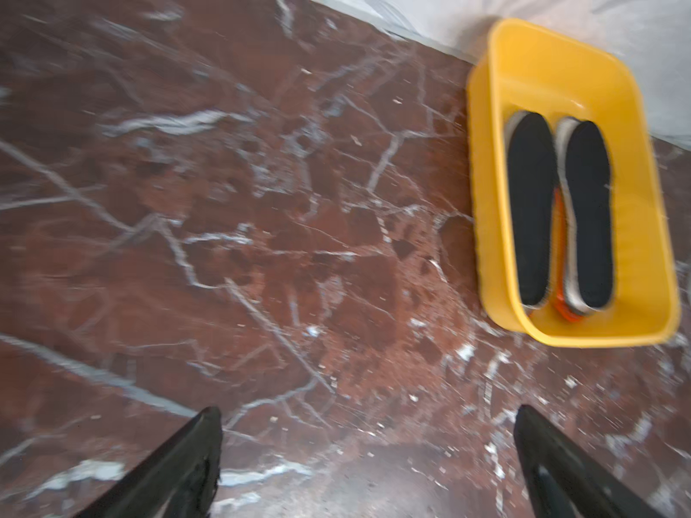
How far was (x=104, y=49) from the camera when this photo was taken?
0.288 m

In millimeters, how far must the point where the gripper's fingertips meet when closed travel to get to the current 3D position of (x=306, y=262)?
212

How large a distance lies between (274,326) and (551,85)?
1.593 feet

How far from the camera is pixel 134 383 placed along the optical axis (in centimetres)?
25.0

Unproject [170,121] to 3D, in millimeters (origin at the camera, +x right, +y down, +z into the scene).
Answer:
(-164, -123, 291)

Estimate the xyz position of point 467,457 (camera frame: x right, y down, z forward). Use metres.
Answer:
(0.130, 0.198, 0.300)

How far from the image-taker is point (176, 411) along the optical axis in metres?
0.253

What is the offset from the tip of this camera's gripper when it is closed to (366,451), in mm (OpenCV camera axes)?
(13, 124, 184)

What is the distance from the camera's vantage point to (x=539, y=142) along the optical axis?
35.0cm

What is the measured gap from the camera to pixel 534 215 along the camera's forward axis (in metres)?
0.326

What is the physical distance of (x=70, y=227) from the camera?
0.849 ft

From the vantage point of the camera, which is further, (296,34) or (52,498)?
(296,34)

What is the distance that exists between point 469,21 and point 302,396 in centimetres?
48.3

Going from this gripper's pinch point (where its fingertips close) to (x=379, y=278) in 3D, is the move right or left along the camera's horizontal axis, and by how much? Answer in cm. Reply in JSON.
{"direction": "right", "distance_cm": 3.0}

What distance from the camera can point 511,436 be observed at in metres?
0.316

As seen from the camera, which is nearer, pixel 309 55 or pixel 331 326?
pixel 331 326

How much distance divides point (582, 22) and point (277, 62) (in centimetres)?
40.1

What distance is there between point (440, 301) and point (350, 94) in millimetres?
249

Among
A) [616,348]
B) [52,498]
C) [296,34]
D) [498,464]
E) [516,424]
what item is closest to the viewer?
[516,424]

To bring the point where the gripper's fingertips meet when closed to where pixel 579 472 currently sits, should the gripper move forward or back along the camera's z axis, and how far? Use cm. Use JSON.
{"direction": "back", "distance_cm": 3.3}

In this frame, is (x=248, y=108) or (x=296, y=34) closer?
(x=248, y=108)

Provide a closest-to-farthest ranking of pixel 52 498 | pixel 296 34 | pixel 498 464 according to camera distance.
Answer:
1. pixel 52 498
2. pixel 498 464
3. pixel 296 34

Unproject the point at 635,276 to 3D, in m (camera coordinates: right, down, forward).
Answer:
(0.384, 0.022, 0.352)

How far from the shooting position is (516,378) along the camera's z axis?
0.330 meters

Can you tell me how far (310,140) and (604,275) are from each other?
1.280ft

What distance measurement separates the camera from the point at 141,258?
266 millimetres

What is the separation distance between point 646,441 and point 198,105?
0.667m
